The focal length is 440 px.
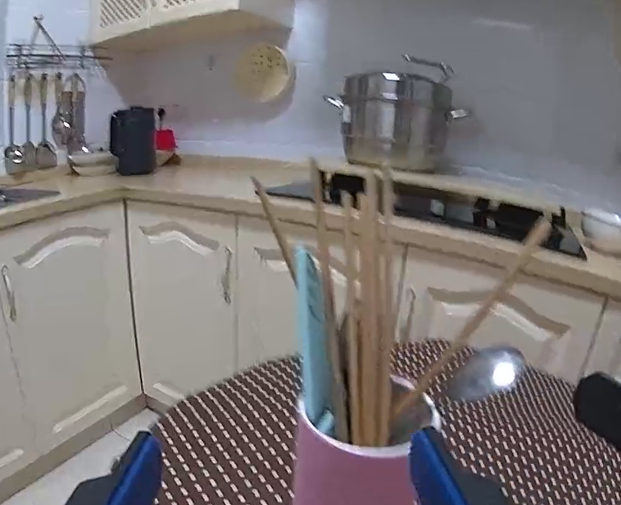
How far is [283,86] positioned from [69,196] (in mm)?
806

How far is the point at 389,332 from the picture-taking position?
24.9 centimetres

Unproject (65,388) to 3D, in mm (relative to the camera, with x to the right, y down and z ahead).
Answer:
(-683, 360, 1059)

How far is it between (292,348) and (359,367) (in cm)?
77.1

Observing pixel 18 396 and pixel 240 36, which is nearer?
pixel 18 396

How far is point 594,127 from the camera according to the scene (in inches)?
41.52

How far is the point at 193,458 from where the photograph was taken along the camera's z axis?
0.314 metres

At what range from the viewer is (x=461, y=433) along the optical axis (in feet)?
1.202

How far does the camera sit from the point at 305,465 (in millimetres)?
214

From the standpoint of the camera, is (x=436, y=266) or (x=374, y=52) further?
(x=374, y=52)

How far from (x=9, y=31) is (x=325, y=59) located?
3.703 feet

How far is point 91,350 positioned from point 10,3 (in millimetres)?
1286

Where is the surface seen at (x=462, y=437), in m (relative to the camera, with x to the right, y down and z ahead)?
(0.141, 0.163, 0.362)

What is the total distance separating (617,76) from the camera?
97.9 cm

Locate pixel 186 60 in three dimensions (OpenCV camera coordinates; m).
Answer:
(-0.485, -0.800, 1.643)

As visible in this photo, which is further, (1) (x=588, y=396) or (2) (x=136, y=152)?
(2) (x=136, y=152)

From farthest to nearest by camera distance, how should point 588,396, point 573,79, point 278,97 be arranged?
point 278,97 > point 573,79 > point 588,396

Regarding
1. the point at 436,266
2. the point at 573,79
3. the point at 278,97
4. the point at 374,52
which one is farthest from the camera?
the point at 278,97

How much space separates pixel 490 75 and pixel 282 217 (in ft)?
2.595

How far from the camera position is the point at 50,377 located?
3.288ft

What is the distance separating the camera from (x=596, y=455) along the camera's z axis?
33.2 cm

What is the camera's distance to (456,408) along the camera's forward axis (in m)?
0.408

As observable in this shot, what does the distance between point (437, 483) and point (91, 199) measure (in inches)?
45.47
